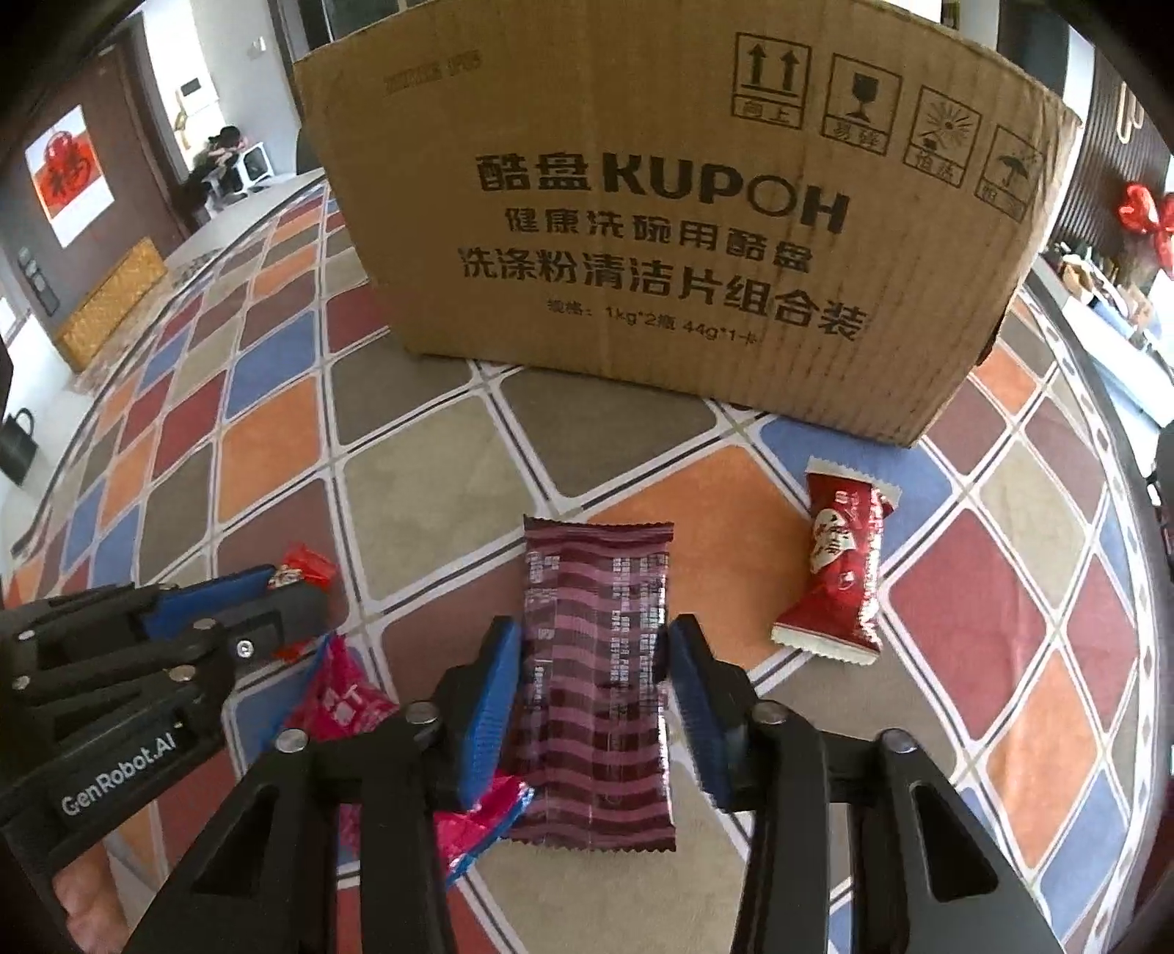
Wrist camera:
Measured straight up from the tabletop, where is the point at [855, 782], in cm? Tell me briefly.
Its height is 5.1 cm.
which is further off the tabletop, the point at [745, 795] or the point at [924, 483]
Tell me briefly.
The point at [745, 795] is higher.
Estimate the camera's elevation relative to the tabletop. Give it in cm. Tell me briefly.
It's 13.1 cm up.
